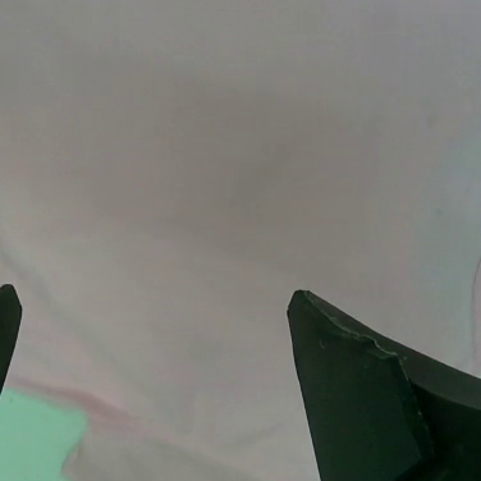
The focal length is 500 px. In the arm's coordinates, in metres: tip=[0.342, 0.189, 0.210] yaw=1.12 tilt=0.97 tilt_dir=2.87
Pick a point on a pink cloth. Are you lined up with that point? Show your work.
Pink cloth: at (164, 131)
Spot straight below the gripper: (238, 289)
Gap right in the image ~ -0.051 m
Gap up in the image ~ 0.111 m
Image right, in the arm's axes = (cos(yaw), sin(yaw)) = (cos(1.12), sin(1.12)) = (0.436, 0.900)
Image up, in the arm's axes = (-sin(yaw), cos(yaw)) = (-0.900, 0.436)
Move = gap right * image right + gap up * image up = -0.051 * (0.436, 0.900) + 0.111 * (-0.900, 0.436) = (-0.122, 0.002) m
Target = tip + move = (0.342, 0.189) + (-0.122, 0.002) = (0.220, 0.191) m
Distance to move = sqrt((-0.122)**2 + 0.002**2) = 0.122 m
Lined up (within 0.02 m)? 0.122 >= 0.02, so no
